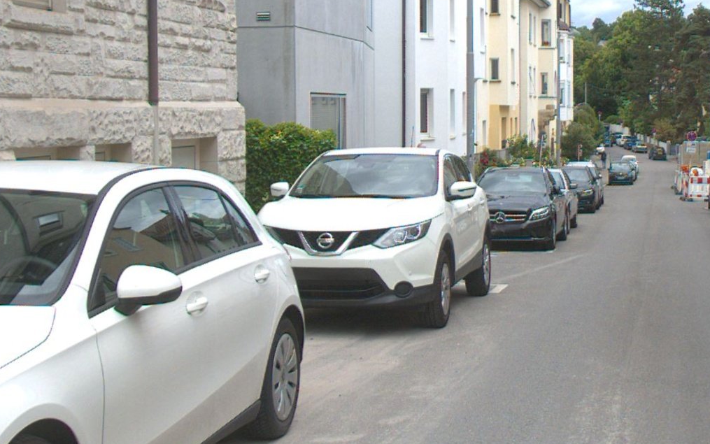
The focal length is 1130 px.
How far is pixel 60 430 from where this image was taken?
11.5ft

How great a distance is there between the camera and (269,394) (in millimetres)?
5807

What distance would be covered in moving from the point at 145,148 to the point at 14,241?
7480 mm

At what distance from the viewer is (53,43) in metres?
11.1

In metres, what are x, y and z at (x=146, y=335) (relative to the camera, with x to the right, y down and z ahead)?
(-0.77, 0.40, 4.27)

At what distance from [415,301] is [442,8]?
28.4 metres

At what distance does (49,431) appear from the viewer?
3483 millimetres

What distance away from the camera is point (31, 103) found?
1072 cm

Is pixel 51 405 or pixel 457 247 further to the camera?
pixel 457 247

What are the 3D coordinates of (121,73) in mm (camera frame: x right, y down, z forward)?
(-2545, -1554, 12434)

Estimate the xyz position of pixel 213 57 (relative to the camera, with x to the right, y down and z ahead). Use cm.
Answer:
(-186, -206, 1490)

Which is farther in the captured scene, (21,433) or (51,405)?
(51,405)

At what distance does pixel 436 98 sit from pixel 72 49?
26342 millimetres

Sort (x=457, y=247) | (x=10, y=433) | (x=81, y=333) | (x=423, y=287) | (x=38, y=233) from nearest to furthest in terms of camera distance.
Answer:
(x=10, y=433)
(x=81, y=333)
(x=38, y=233)
(x=423, y=287)
(x=457, y=247)

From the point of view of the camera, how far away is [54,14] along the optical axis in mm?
11203

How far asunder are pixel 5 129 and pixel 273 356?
543 cm

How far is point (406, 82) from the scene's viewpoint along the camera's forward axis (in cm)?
3597

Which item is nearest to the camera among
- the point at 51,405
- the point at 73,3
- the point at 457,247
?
the point at 51,405

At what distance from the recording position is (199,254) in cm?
516

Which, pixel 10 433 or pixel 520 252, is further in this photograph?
pixel 520 252

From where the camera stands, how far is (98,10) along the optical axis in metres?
12.0

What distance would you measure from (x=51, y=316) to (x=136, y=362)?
35 centimetres

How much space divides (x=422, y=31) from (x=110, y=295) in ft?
121
